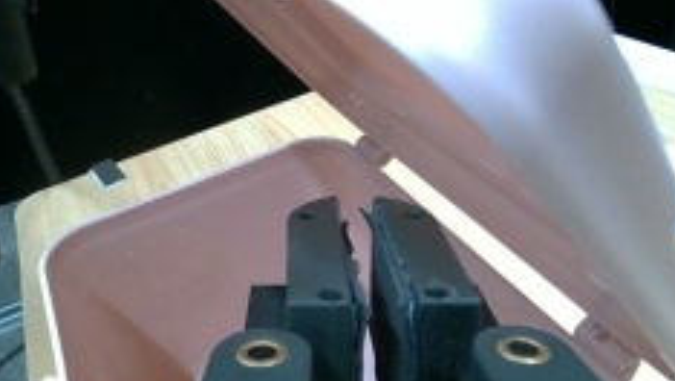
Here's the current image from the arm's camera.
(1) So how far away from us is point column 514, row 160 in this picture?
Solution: 3.5 inches
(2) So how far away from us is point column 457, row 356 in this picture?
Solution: 3.0 inches
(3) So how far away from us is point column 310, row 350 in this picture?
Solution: 2.7 inches
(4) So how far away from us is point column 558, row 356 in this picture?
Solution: 2.7 inches
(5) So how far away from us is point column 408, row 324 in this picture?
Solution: 3.0 inches
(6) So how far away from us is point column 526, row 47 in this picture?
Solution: 3.3 inches
